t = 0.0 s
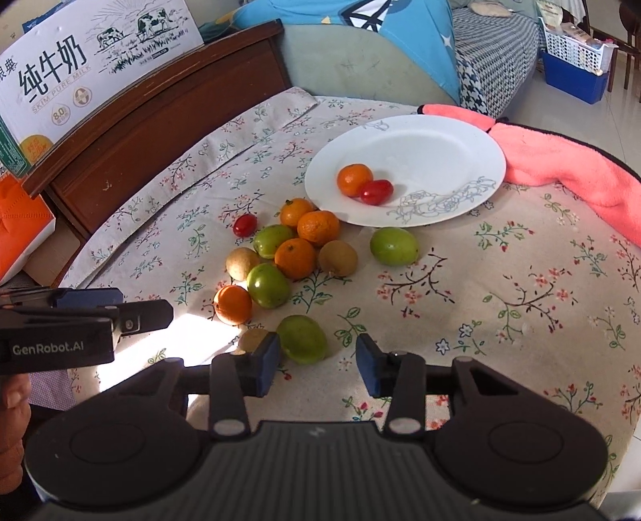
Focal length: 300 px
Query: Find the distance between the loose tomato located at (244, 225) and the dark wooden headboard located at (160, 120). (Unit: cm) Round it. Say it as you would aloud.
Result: twenty-five centimetres
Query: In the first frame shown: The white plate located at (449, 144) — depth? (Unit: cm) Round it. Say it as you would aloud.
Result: twenty-eight centimetres
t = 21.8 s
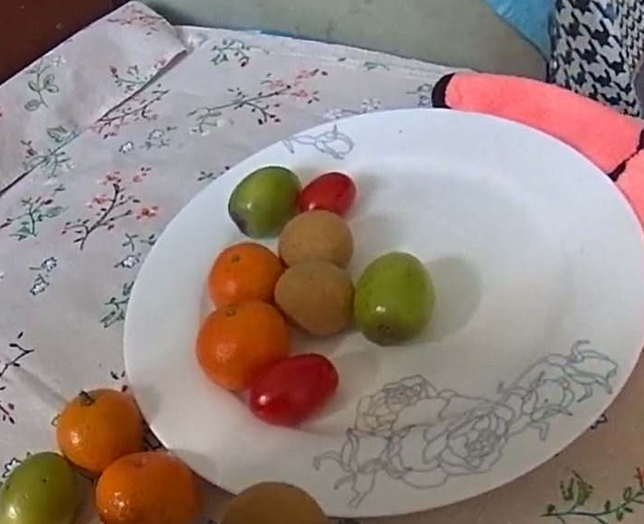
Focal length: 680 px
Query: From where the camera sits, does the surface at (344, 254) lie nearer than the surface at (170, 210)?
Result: yep
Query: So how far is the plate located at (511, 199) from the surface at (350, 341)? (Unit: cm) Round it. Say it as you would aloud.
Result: ten centimetres
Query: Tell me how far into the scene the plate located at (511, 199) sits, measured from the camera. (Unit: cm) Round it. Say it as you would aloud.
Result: twenty-eight centimetres
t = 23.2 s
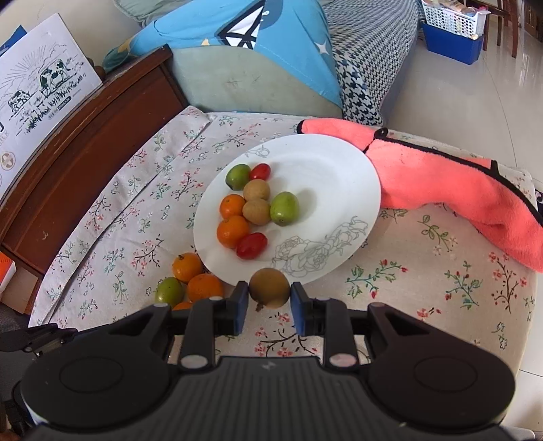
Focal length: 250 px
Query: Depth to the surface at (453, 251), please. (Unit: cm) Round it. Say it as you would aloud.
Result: nineteen centimetres
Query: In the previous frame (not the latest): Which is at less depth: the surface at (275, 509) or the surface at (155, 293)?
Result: the surface at (275, 509)
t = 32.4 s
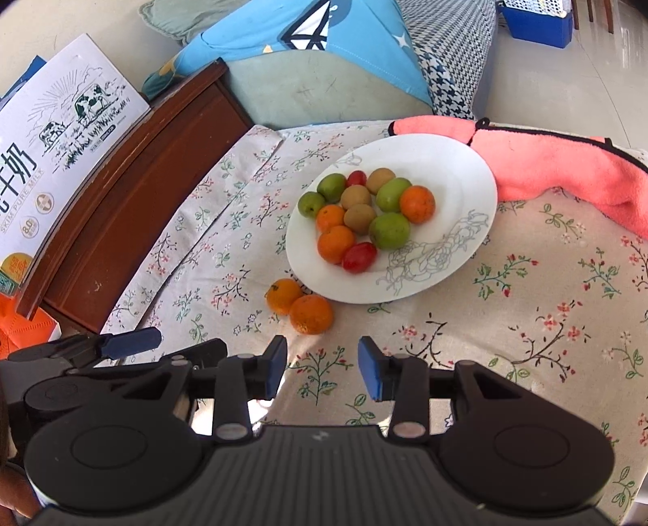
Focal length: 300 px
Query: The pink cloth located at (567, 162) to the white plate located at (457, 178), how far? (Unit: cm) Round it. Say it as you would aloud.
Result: eleven centimetres
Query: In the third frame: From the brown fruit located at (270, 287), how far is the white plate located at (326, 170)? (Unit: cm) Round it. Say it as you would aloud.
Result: eighteen centimetres
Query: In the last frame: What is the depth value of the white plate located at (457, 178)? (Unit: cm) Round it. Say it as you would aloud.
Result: twenty-five centimetres
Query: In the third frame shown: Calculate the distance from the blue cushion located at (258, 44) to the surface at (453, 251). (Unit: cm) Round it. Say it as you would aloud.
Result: thirty-six centimetres
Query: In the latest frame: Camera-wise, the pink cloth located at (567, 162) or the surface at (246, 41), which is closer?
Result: the pink cloth located at (567, 162)
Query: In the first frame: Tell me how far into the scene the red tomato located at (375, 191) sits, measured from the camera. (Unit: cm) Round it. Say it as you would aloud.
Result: twenty-five centimetres
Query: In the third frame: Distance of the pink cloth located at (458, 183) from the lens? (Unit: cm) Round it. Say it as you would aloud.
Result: seventeen centimetres
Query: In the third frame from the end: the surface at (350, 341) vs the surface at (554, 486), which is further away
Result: the surface at (350, 341)
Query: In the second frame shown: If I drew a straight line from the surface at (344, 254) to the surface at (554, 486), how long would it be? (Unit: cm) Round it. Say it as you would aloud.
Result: twelve centimetres
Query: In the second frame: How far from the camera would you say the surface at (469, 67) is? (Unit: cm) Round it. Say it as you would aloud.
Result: thirty-nine centimetres
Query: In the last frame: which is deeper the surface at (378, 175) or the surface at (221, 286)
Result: the surface at (221, 286)
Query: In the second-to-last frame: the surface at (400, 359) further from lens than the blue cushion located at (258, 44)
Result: nope
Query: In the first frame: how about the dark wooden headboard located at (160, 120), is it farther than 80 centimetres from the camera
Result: nope
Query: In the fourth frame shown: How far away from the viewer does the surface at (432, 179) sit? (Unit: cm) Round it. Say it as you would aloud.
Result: twenty-six centimetres
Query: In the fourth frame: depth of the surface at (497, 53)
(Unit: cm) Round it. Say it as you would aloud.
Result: ninety-six centimetres
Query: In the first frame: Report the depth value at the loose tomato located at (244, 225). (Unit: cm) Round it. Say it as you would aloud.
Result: twenty-eight centimetres
